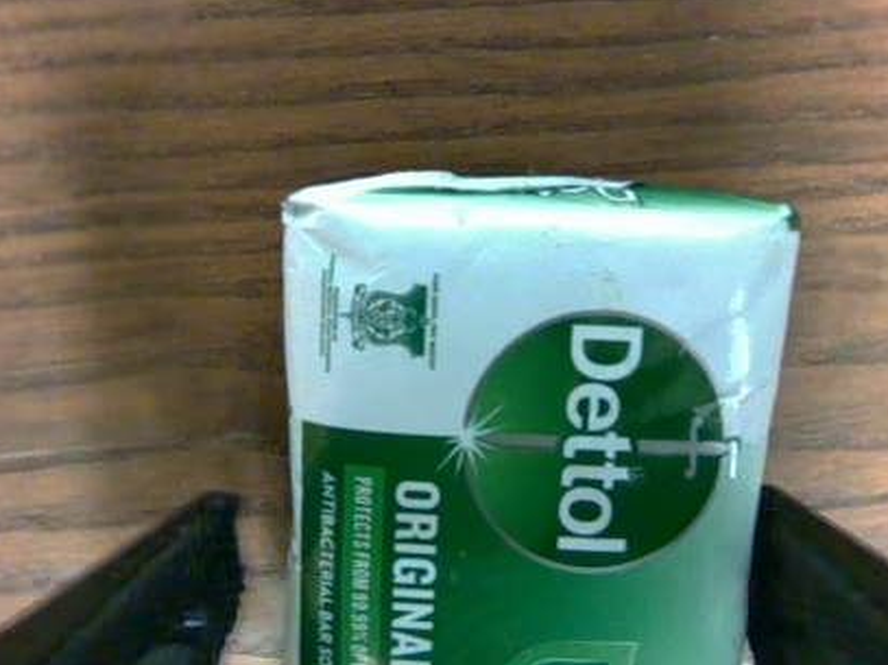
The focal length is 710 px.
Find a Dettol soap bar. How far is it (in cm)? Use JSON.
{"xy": [548, 426], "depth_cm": 7.2}
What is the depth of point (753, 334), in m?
0.07
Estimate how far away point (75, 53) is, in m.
0.09
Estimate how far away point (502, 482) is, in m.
0.07
